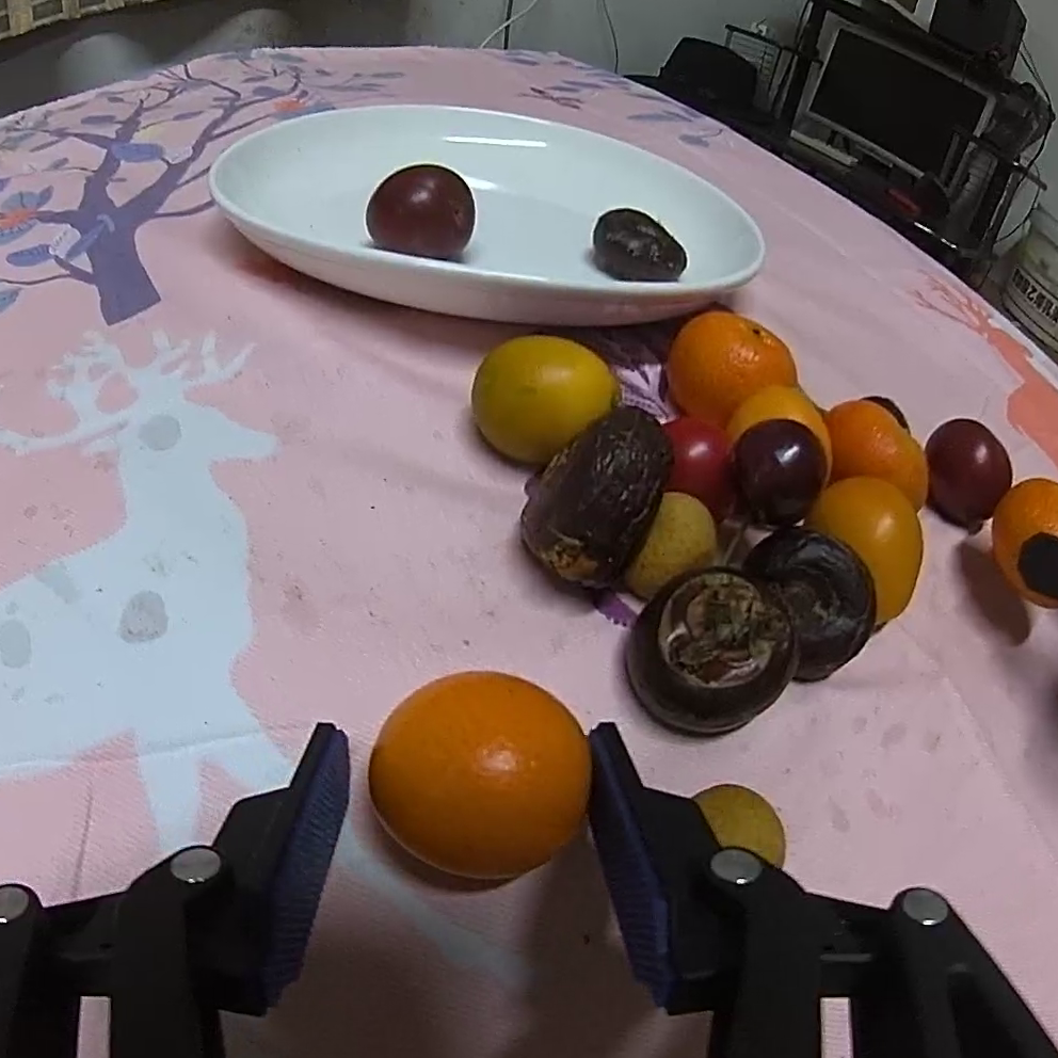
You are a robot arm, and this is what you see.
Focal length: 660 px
Question: Pulling a string tight with the dark red plum as the anchor and the dark wrinkled fruit near 639,244 as the far end, which way does it stretch in the image, right or left?
Answer: right

Question: Of the small yellow fruit near 746,823 or the dark red plum, which one would someone be wrong to call the one on the left in this photo?
Answer: the small yellow fruit

Question: If a portrait-mode effect kept the foreground crisp and blurred the background, which of the dark wrinkled fruit near 639,244 or the orange near 481,772 would end up sharper?
Answer: the orange

Question: Suppose the dark red plum and the small yellow fruit near 746,823 were shifted, keeping their distances from the camera, so it looked straight through both. Which would be in front, the small yellow fruit near 746,823 or the dark red plum?
Answer: the small yellow fruit

Question: To crop away whatever lies beyond the orange near 481,772, on the side opposite the small yellow fruit near 746,823, which edge of the image would you trim, left or right?
Answer: left

